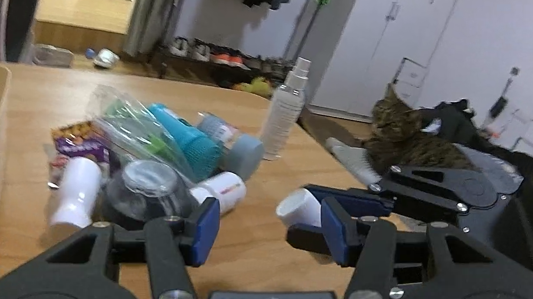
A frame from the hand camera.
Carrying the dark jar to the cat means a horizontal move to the right in the frame.
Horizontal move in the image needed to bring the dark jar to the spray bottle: right.
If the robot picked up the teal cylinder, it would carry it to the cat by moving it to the right in the frame.
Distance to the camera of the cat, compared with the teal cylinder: farther.
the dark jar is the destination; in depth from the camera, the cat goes closer
